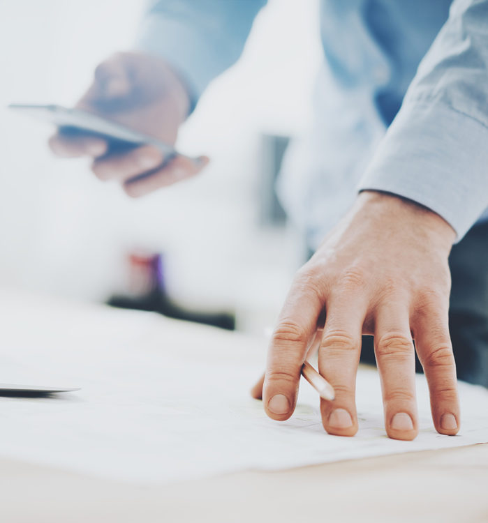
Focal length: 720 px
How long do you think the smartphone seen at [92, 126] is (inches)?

5 inches

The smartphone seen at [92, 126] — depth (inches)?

21 inches

